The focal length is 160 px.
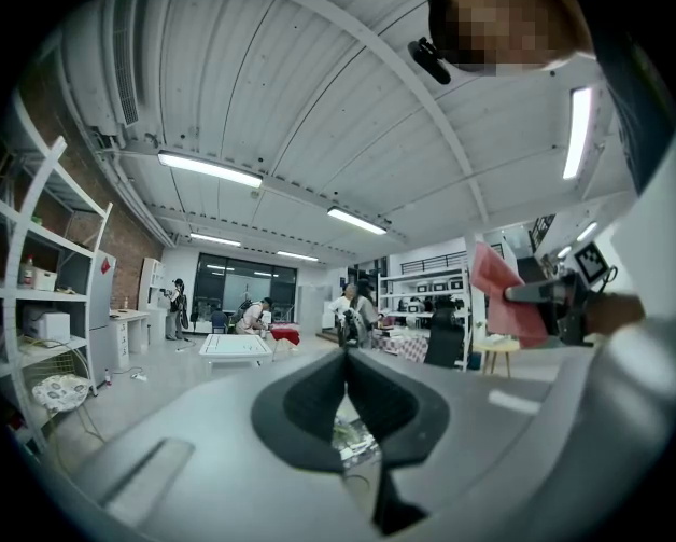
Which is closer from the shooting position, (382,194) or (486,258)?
(486,258)

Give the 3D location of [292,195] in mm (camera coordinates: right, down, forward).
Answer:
(-653, -1068, 2142)

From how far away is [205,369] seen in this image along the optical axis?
105.5 centimetres

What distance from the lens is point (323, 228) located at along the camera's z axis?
3.661m

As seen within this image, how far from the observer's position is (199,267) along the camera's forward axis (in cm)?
401.7

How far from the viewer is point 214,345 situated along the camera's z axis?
48.58 inches

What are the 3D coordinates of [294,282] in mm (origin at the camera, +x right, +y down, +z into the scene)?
(-1491, 407, 5458)

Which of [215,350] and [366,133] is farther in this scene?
[366,133]

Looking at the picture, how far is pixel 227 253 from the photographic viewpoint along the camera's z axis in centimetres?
446.8

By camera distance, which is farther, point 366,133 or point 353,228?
point 353,228

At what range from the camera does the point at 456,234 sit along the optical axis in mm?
3015

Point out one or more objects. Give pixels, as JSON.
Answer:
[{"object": "cloth", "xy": [498, 292]}]

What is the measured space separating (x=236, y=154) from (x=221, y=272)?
3844 millimetres

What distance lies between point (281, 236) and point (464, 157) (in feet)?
13.065

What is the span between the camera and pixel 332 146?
156.2cm

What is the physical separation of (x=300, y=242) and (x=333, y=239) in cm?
90.6

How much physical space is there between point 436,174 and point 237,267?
5.340m

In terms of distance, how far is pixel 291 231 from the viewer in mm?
3781
